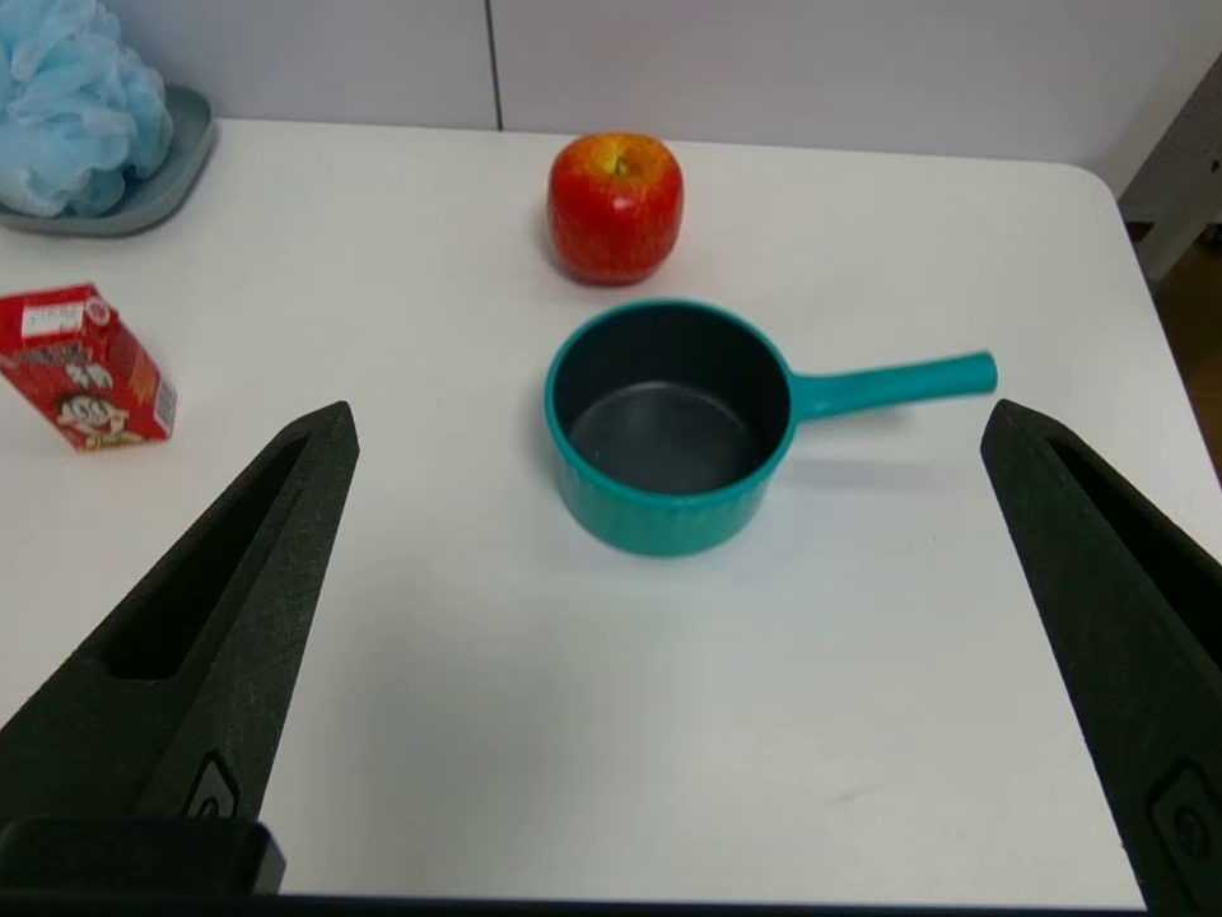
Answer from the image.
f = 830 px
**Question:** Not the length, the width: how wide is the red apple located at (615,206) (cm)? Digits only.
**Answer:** 7.5

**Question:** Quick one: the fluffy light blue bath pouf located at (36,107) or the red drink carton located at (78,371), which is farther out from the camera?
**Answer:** fluffy light blue bath pouf

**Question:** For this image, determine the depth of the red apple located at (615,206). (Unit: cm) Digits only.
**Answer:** 44.1

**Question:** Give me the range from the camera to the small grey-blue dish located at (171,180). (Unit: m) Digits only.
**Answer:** 0.513

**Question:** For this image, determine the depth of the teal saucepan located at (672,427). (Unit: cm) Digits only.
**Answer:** 43.5

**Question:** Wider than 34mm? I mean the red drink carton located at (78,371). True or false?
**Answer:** True.

